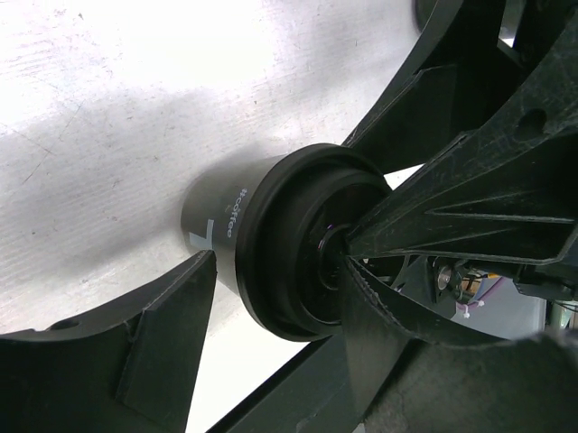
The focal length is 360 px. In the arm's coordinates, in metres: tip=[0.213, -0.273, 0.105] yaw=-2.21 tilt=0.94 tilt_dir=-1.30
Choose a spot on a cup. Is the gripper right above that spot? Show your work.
Cup: pixel (217, 213)
Where the gripper would land: (275, 261)
Gap right in the image: about -0.009 m
Gap up in the image: about 0.017 m
Image right, in the arm's axes = (cos(yaw), sin(yaw)) = (cos(-2.21), sin(-2.21)) = (-0.597, -0.803)
Image up, in the arm's axes = (-sin(yaw), cos(yaw)) = (0.803, -0.597)
Move = gap right * image right + gap up * image up = -0.009 * (-0.597, -0.803) + 0.017 * (0.803, -0.597) = (0.019, -0.003) m
New position = tip + move = (0.213, -0.273) + (0.019, -0.003) = (0.232, -0.276) m
Distance to move = sqrt(0.019^2 + (-0.003)^2) = 0.019 m
Lined up (within 0.02 m)? 0.019 < 0.02, so yes
